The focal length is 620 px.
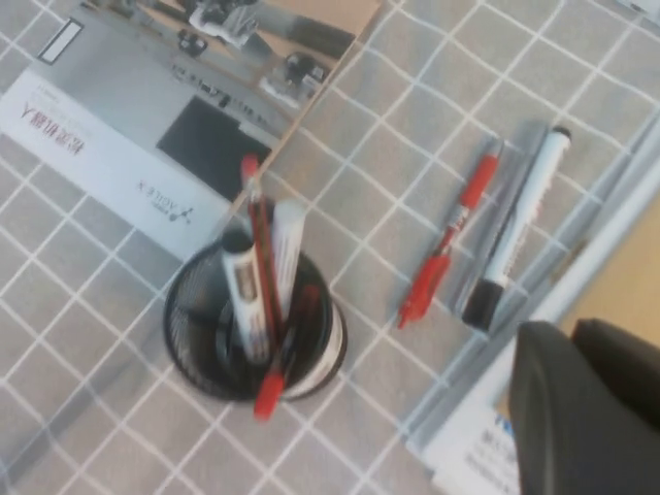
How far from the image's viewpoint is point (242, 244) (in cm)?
29.0

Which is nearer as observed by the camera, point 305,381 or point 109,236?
point 305,381

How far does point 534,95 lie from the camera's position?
0.426 metres

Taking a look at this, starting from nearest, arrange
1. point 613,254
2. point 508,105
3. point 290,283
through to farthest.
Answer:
point 290,283
point 613,254
point 508,105

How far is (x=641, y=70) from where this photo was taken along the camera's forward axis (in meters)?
0.423

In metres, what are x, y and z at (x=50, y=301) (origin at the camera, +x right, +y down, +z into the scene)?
(-0.192, 0.034, 0.444)

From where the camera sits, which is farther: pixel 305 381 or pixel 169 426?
pixel 169 426

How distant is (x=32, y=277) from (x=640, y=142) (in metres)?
0.428

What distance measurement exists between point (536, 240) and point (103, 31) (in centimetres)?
35.9

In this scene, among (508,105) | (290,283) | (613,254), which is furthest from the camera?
(508,105)

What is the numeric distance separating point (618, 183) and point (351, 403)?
22.3cm

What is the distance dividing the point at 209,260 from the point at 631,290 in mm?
251

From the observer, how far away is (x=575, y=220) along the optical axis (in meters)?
0.406

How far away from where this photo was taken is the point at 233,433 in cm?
40.1

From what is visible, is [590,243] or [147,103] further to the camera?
[147,103]

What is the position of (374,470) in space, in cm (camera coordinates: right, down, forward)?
(3.3, 13.3, 38.4)

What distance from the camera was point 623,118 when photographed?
0.417m

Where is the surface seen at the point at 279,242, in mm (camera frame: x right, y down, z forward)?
(-20, -5, 295)

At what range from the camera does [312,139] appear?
0.442 metres

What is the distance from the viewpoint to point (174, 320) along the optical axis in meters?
0.325

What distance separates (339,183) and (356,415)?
156 millimetres

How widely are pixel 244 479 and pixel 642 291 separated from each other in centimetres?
26.9

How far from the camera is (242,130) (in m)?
0.448
